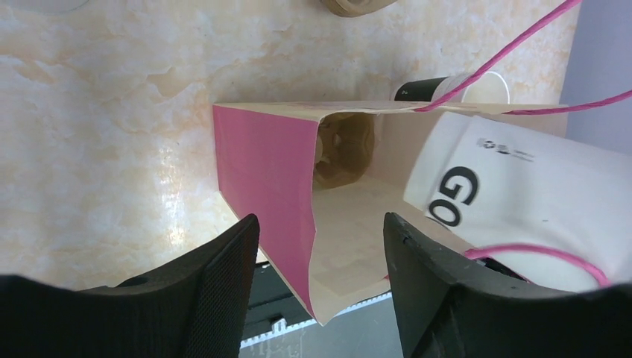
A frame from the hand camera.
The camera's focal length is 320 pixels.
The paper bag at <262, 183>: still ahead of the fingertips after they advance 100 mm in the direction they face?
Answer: No.
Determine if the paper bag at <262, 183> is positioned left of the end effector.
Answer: Yes.
